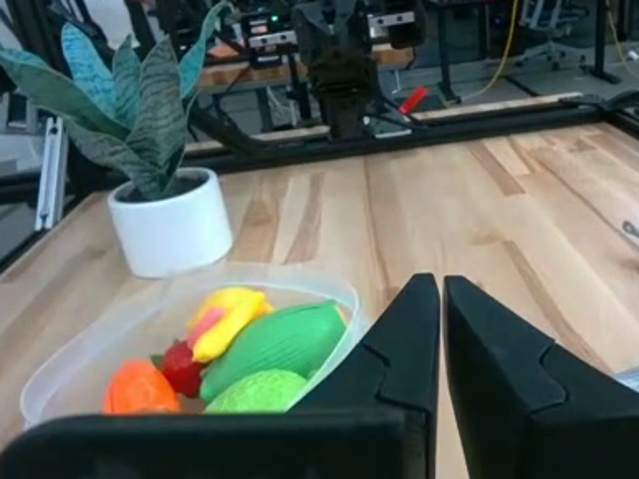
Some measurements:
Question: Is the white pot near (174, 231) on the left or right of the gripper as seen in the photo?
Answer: I'm going with left.

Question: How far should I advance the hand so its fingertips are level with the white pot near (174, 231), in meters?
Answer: 0.341 m ahead.

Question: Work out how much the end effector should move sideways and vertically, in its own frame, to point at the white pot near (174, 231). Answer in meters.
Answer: Shift 0.210 m to the left and 0.132 m down.

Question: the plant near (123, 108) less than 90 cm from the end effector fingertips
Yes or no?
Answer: Yes.

